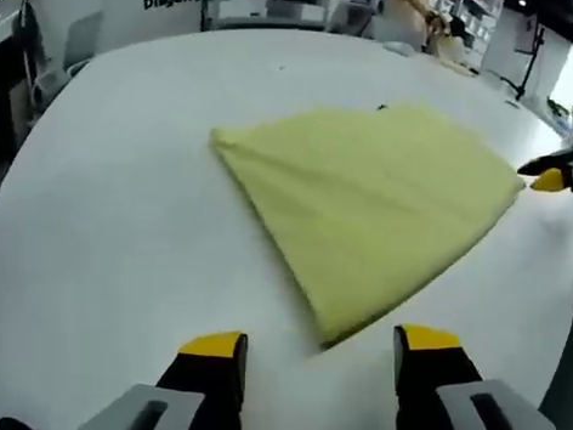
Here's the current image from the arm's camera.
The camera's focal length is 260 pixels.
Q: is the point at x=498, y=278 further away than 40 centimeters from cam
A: No
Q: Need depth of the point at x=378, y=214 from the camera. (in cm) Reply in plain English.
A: Its depth is about 19.1 centimeters.
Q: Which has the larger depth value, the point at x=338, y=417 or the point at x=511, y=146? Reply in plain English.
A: I think the point at x=511, y=146.
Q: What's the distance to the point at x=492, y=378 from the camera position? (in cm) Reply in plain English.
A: Close to 10.6 centimeters.
